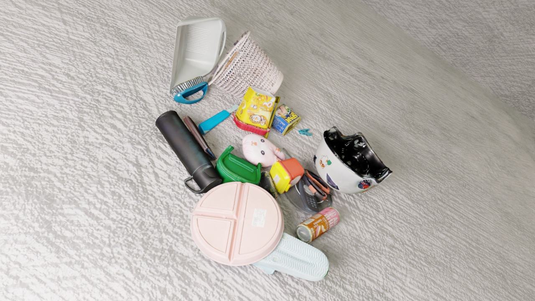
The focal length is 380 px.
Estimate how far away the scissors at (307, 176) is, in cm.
118.5
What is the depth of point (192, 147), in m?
0.99
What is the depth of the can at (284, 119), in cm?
133.5
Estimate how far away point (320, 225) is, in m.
1.06
